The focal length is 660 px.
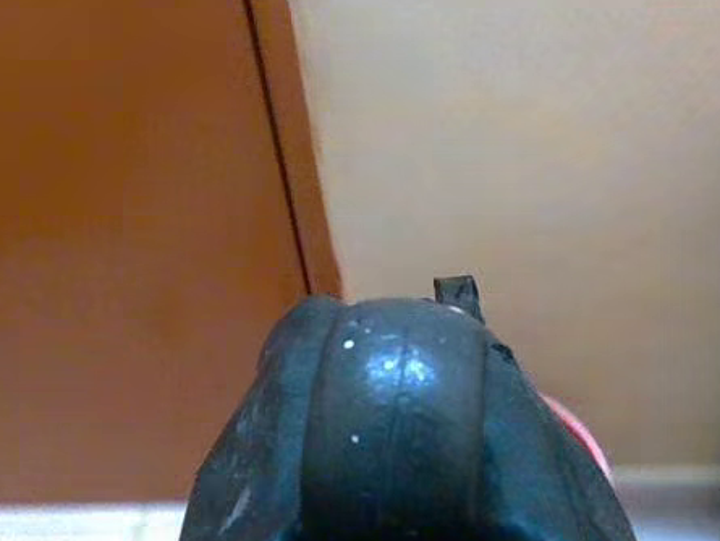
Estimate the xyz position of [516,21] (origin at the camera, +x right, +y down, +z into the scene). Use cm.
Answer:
(13.0, -20.7, 55.7)

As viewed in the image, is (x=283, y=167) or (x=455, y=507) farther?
(x=283, y=167)

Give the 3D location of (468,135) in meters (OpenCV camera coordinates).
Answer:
(0.100, -0.125, 0.615)

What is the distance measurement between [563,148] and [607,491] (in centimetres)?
58.8

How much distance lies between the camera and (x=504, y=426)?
0.211 ft

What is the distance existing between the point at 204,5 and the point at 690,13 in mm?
402

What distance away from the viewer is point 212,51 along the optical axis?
1.930 ft

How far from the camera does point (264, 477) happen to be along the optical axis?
0.061m

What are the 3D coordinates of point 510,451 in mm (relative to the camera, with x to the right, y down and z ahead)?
(14, 17, 63)

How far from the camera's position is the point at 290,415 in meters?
0.065

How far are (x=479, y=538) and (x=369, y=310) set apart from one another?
0.99 inches

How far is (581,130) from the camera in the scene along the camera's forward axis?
0.605m

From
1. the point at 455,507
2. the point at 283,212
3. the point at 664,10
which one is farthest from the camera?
the point at 283,212

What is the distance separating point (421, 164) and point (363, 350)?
58.6cm

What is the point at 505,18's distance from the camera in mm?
556

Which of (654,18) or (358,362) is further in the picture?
(654,18)

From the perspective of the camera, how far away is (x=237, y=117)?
624 mm

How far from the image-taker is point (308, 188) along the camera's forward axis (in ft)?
2.167

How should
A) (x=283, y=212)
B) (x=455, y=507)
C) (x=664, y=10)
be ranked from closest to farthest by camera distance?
(x=455, y=507)
(x=664, y=10)
(x=283, y=212)

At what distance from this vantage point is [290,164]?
25.44 inches

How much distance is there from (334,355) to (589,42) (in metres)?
0.570

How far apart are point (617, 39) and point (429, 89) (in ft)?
0.522

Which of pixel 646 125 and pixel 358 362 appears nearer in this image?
pixel 358 362
